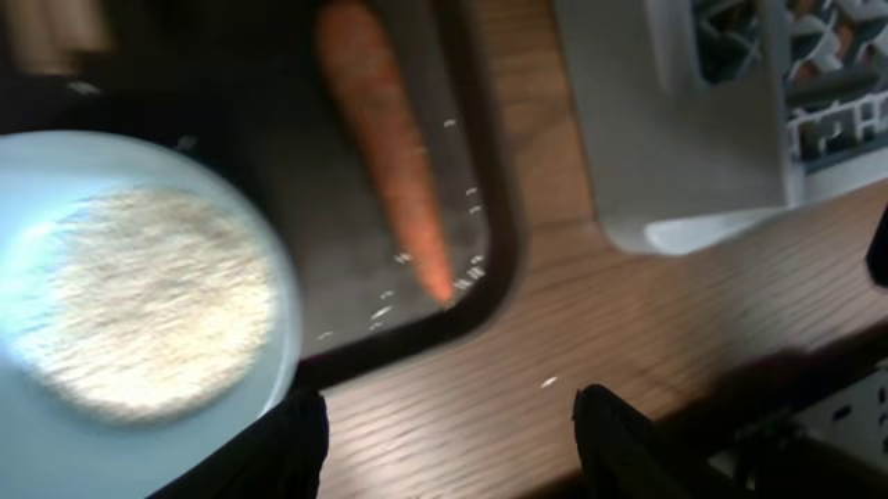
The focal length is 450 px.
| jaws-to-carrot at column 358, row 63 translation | Left by 33 mm, then up by 61 mm, then forward by 114 mm. |
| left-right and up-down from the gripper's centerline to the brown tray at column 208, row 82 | Left by 95 mm, then up by 54 mm. |
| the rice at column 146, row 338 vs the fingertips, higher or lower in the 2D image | Higher. |
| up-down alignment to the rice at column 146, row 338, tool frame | Down by 32 mm. |
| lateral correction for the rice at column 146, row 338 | Left. |
